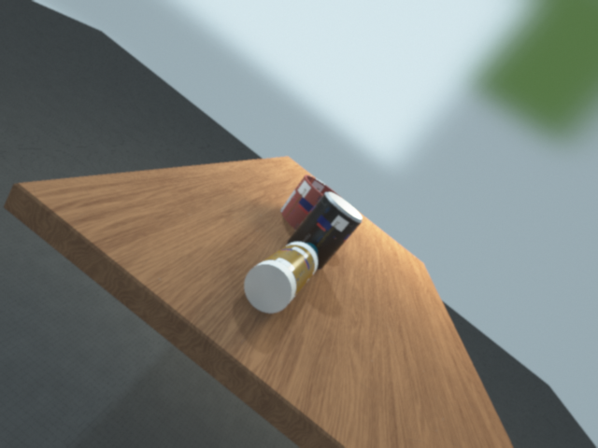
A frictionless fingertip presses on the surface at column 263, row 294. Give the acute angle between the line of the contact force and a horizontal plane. 0 deg.
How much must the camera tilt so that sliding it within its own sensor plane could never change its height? 73 deg.
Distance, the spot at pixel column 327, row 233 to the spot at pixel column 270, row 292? 0.181 m.
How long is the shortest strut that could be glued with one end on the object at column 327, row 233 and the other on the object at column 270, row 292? 0.010 m.
